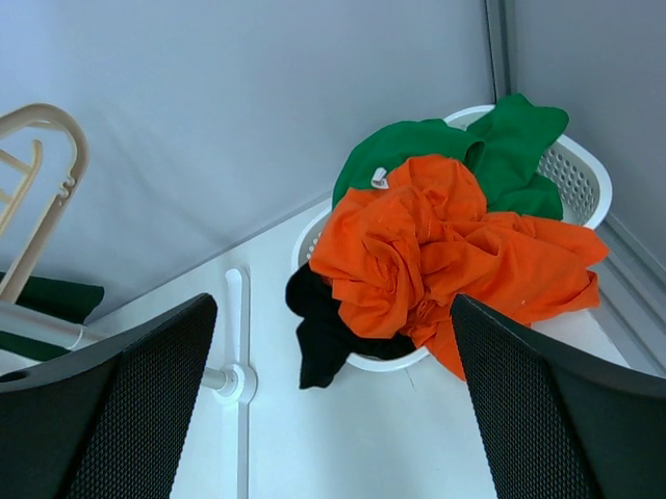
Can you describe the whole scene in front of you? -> Your two dark, ridged gripper fingers reach in from the bottom of the view towards a white basket of crumpled fabric. The basket stands on a white surface with pale grey panels behind it and to the right. On the left is a white tubular frame with some dark green material by it.
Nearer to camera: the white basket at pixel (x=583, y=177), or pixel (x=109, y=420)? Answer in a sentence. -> Between pixel (x=109, y=420) and the white basket at pixel (x=583, y=177), the nearer to the camera turns out to be pixel (x=109, y=420).
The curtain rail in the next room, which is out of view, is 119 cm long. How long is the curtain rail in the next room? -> 119 cm
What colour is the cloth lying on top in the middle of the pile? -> Bright orange
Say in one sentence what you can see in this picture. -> A round white basket filled with orange, green and black cloth sits on a white surface in front of two dark gripper fingers.
